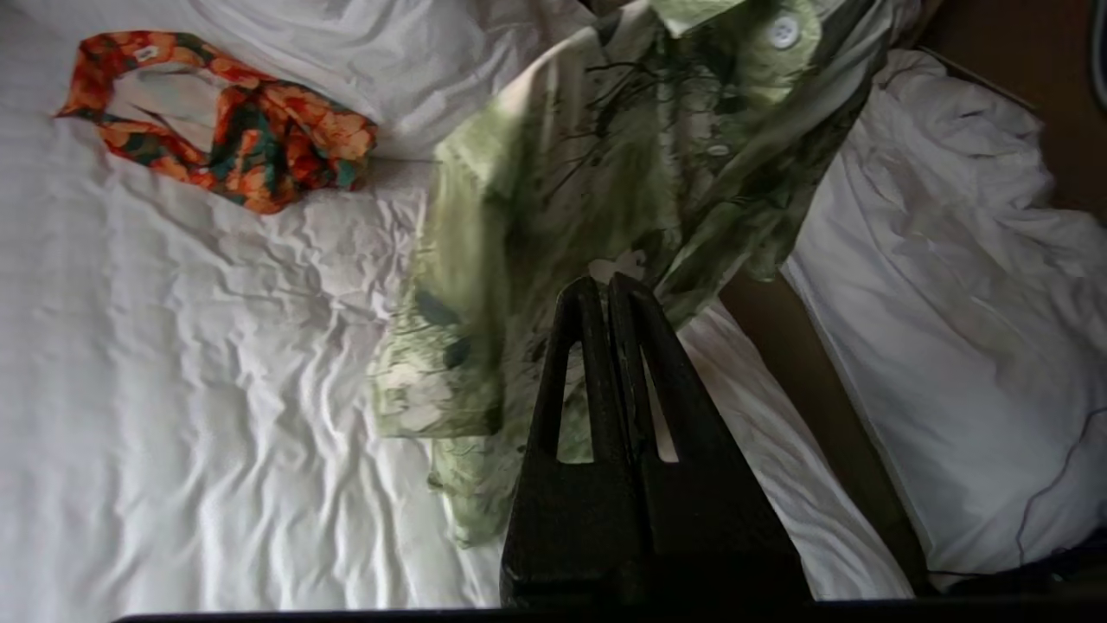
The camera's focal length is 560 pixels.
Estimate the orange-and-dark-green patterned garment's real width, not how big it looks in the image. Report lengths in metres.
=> 0.210m
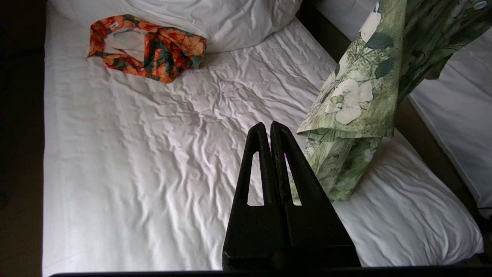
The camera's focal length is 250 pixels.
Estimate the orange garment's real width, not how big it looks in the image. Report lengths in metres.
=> 0.207m
